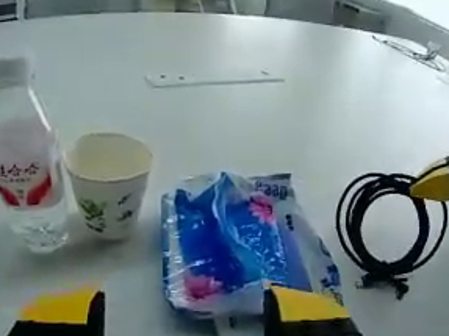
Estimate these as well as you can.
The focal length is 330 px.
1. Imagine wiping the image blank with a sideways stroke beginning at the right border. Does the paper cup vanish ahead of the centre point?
no
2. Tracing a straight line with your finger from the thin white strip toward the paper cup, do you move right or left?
left
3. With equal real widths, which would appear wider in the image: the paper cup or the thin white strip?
the paper cup
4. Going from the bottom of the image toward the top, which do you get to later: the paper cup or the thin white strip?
the thin white strip
